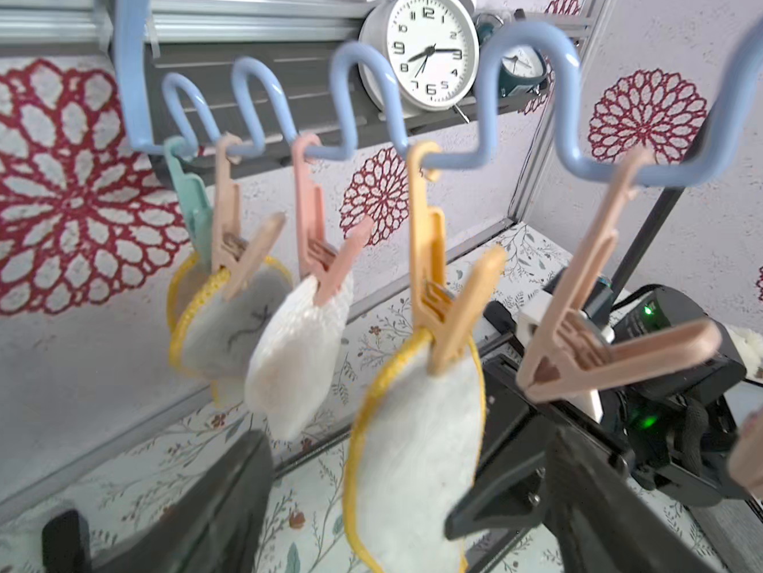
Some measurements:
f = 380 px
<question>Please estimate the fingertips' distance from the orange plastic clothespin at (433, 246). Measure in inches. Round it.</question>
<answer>about 3 in</answer>
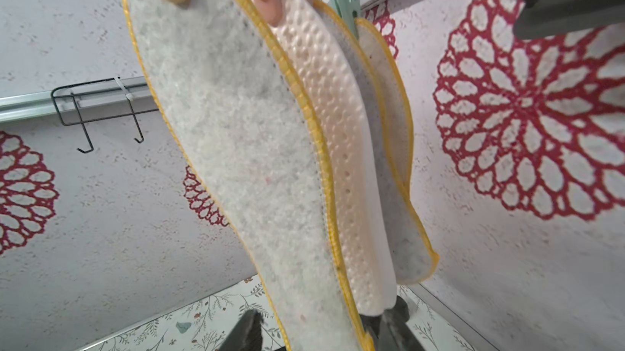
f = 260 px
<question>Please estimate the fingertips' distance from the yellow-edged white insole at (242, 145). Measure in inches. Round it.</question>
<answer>about 3 in</answer>
